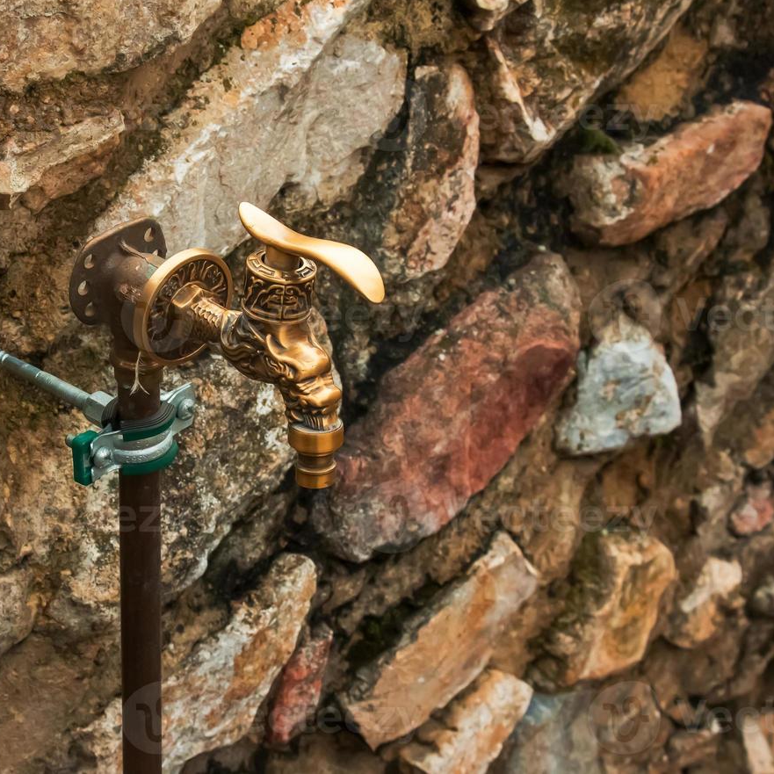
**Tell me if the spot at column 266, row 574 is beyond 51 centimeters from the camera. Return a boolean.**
true

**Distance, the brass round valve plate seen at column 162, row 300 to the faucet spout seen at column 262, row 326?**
6.1 centimeters

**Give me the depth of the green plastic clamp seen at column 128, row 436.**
85.0 centimeters

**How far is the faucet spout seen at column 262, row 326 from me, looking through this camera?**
79.0 centimeters

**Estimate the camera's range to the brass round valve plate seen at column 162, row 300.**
82.2 centimeters

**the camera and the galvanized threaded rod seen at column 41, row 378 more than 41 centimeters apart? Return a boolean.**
true

